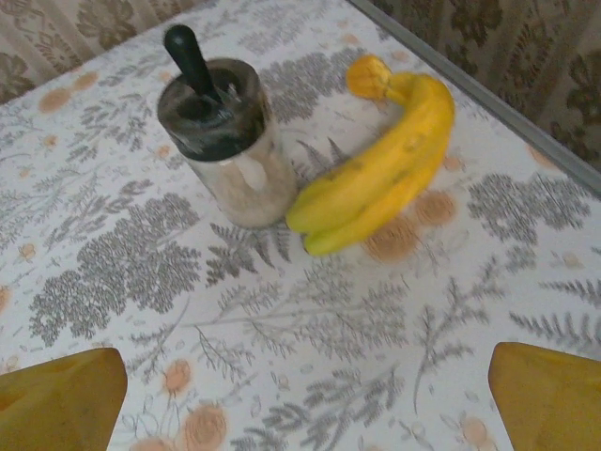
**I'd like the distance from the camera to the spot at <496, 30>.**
32.4 centimeters.

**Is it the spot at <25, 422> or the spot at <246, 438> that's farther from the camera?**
The spot at <246, 438>.

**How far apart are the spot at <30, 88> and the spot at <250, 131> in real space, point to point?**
40.9 centimeters.

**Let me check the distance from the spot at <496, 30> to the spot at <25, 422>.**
40.0 centimeters.

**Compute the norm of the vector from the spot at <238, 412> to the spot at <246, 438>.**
1.5 centimeters.

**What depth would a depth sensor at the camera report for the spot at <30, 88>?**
45.0 centimeters.

